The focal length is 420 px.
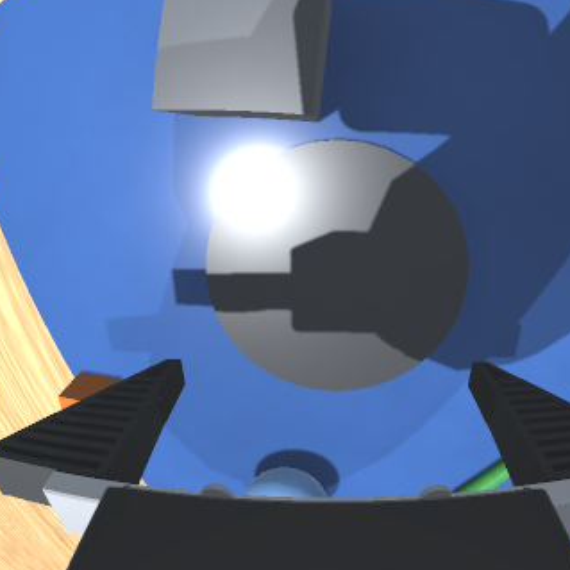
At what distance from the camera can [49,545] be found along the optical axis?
24.7 cm

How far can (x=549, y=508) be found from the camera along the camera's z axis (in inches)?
1.82

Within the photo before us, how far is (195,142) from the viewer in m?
0.14

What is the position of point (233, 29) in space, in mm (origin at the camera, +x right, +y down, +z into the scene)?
(-14, -63, 91)

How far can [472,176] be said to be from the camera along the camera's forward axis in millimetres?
134

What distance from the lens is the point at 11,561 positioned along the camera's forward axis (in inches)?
10.75

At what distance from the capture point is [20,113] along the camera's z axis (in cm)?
14.4

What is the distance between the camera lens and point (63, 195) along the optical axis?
0.505 ft

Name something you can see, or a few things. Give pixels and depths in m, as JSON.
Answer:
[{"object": "coaster", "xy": [336, 265], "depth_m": 0.147}, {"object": "block", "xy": [243, 38], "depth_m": 0.092}]

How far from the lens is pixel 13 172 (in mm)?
153
